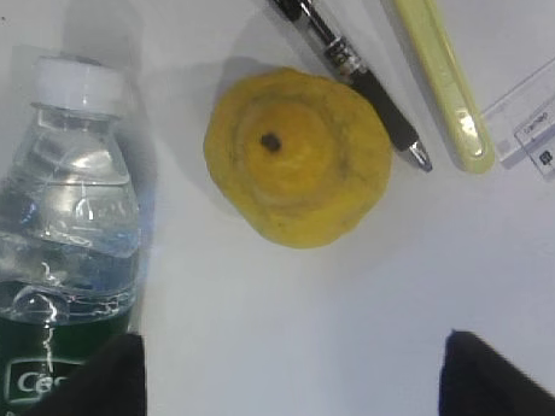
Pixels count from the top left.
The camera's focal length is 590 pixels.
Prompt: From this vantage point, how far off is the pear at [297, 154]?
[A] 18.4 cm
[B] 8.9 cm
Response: A

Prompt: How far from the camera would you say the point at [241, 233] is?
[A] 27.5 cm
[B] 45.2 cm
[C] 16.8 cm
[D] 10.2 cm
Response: A

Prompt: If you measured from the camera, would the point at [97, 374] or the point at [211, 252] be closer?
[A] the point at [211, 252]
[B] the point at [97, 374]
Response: B

